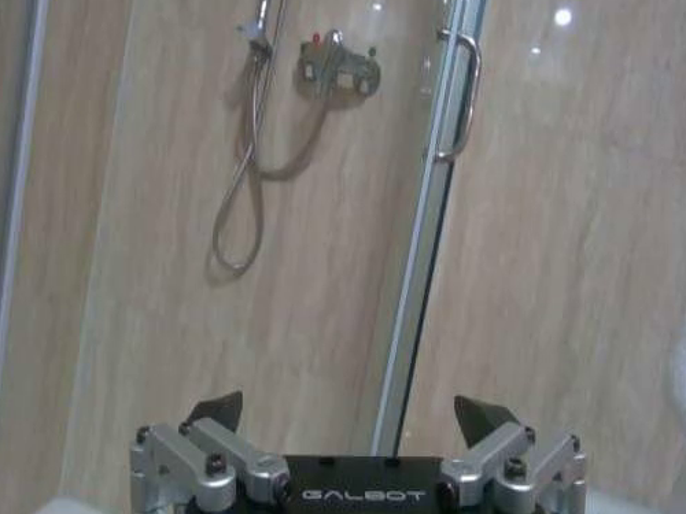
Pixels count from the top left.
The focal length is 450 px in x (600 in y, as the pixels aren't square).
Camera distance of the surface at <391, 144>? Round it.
121 cm.

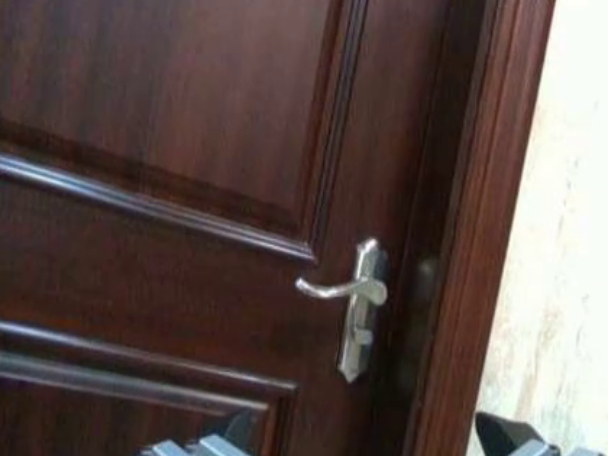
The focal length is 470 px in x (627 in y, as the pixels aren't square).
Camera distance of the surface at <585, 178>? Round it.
62 cm.

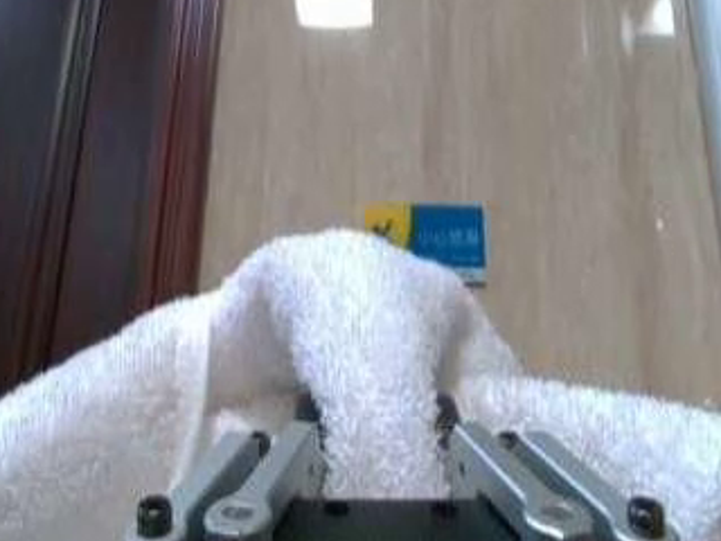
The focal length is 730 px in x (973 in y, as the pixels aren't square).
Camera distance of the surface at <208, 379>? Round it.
21 cm.

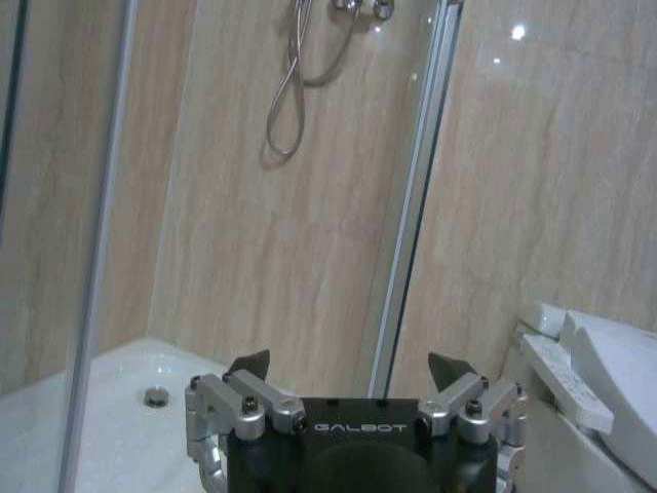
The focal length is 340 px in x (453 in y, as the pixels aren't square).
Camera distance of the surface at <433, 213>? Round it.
117 cm.

